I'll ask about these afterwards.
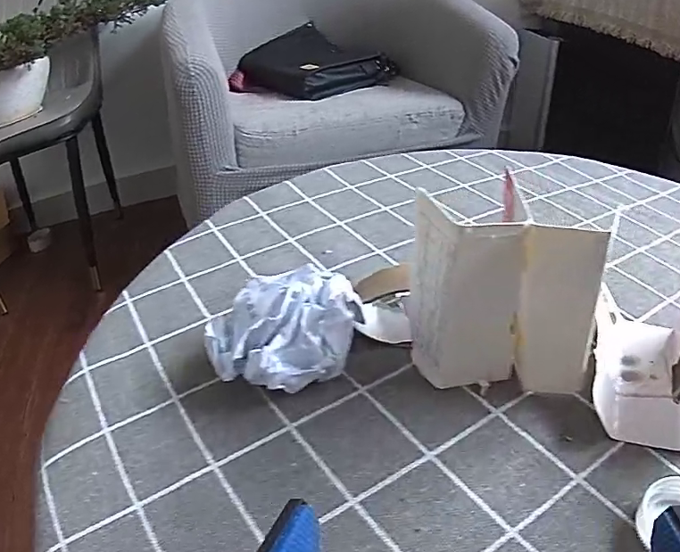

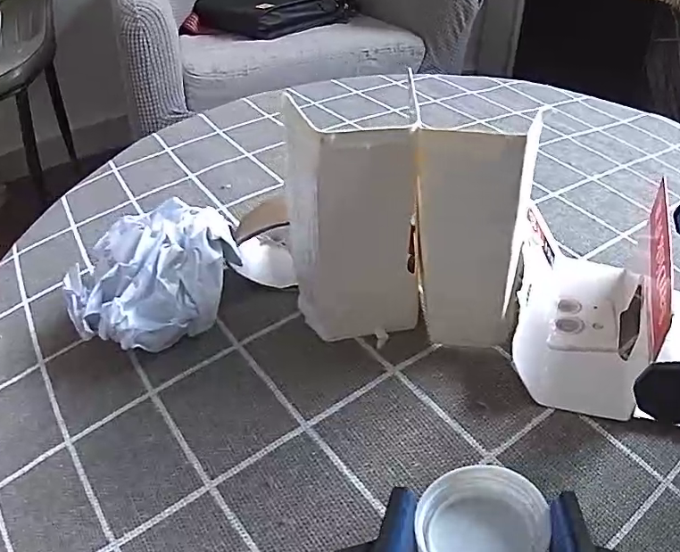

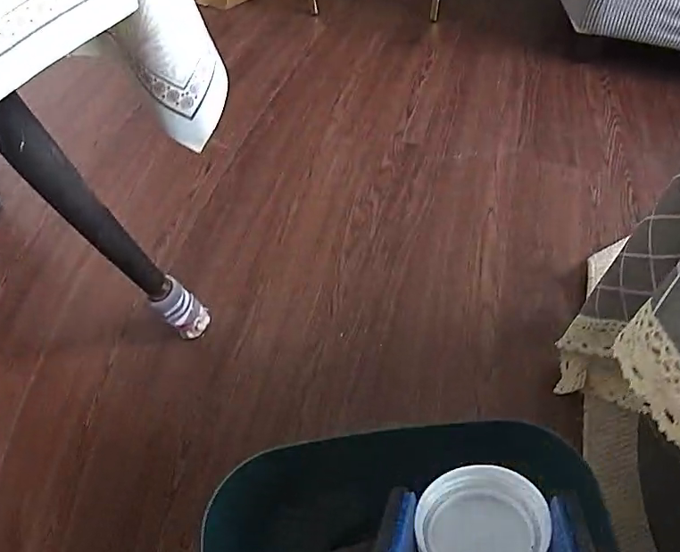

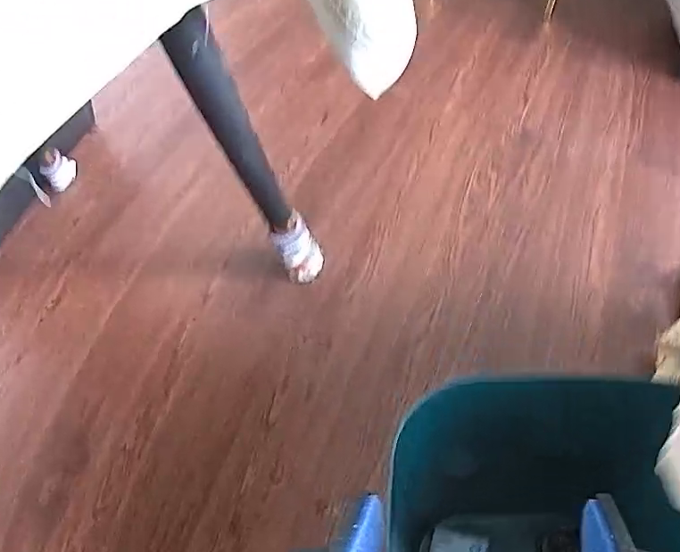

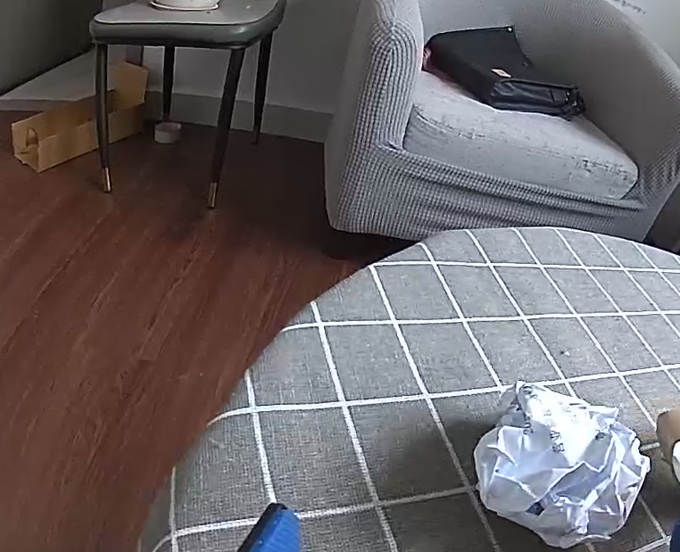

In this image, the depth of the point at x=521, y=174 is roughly 37.7 in.
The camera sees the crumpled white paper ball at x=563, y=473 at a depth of 5.5 in.
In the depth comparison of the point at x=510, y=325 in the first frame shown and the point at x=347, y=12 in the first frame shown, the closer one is the point at x=510, y=325 in the first frame shown.
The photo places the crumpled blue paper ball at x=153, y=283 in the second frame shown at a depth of 6.3 in.
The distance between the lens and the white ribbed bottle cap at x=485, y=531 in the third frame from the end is 4.2 in.
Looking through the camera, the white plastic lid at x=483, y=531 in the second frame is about 4.4 in away.
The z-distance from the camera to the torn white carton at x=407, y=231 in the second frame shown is 5.8 in.
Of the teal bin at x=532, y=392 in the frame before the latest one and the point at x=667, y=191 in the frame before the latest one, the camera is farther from the point at x=667, y=191 in the frame before the latest one.
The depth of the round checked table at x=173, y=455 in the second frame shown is 5.7 in.
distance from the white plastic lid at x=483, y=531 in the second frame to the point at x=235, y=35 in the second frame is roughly 46.7 in
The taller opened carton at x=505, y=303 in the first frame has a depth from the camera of 7.1 in.
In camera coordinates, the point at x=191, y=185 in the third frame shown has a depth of 35.1 in.
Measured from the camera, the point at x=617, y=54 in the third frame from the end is 41.7 in away.
